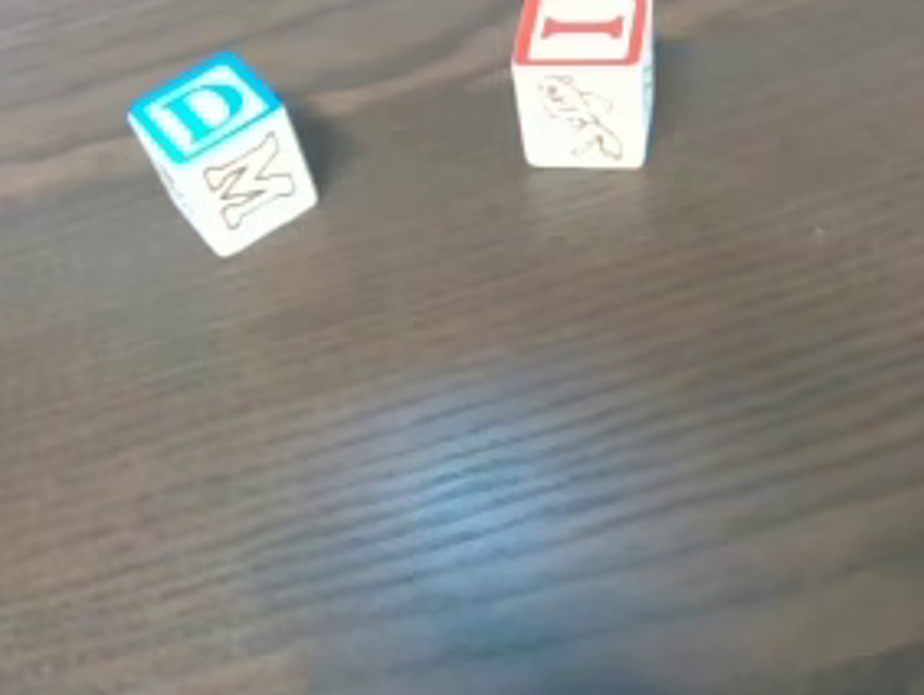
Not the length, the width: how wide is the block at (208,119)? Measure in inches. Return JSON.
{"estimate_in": 1.3}

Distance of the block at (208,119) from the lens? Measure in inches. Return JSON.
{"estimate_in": 9.7}

